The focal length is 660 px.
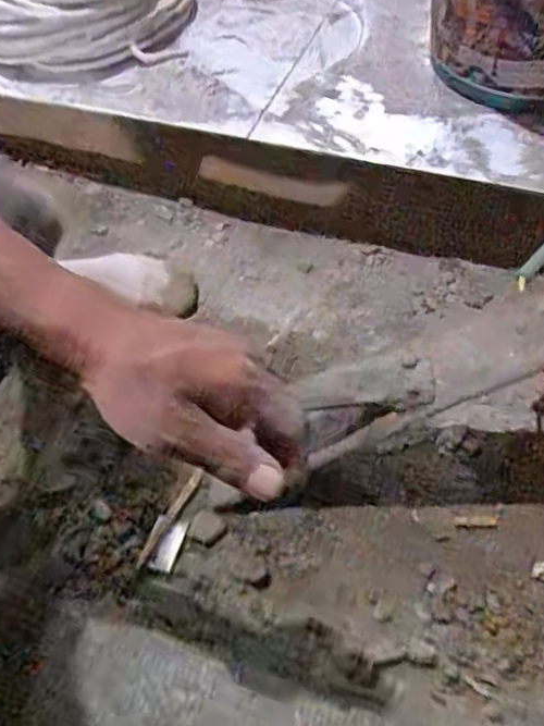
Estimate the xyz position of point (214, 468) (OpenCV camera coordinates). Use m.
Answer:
(-0.028, 0.052, 0.350)

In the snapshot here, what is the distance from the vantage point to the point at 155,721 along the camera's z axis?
0.49m

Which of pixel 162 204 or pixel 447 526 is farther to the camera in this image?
pixel 162 204

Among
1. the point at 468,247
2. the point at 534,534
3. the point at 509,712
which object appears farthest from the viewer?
the point at 468,247

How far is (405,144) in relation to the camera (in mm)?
759

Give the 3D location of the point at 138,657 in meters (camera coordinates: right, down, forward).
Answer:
(-0.092, 0.206, 0.511)

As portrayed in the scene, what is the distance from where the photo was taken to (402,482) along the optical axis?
0.68 metres

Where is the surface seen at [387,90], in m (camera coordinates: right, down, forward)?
(0.154, -0.365, 0.834)

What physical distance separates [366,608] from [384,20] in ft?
2.74

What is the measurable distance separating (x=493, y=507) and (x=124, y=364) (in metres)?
0.45

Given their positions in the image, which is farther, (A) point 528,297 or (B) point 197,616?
(B) point 197,616

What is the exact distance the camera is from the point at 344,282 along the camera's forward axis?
2.743ft

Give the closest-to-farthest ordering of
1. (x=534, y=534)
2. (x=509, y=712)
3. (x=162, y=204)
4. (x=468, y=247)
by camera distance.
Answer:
(x=509, y=712) < (x=534, y=534) < (x=468, y=247) < (x=162, y=204)

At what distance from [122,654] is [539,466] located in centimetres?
42.8

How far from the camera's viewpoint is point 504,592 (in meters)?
0.61

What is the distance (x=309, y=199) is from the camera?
0.87 metres

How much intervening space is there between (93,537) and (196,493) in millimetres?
105

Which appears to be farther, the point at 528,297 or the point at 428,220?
the point at 428,220

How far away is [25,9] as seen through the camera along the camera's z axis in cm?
85.0

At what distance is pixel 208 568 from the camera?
661 mm

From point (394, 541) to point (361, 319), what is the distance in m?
0.26

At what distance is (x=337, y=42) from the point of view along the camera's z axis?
0.94 meters

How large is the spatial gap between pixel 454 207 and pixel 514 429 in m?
0.28
